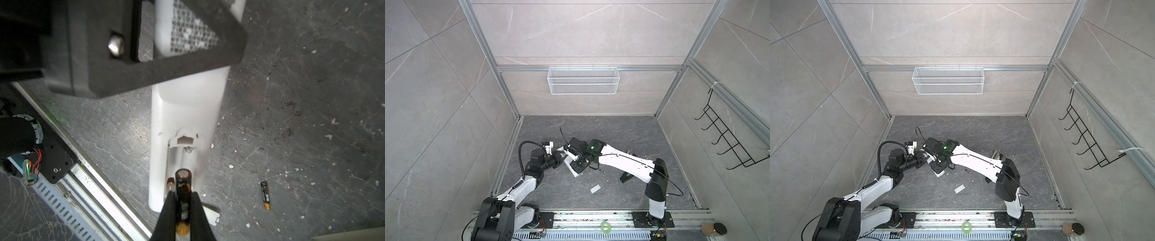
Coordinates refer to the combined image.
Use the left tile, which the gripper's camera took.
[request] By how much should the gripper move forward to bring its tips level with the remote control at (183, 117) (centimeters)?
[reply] 1.8 cm
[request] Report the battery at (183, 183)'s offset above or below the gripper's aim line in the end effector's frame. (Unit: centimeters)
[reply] 1.9 cm up
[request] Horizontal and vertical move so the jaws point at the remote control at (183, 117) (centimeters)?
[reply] 0.0 cm right, then 5.0 cm up
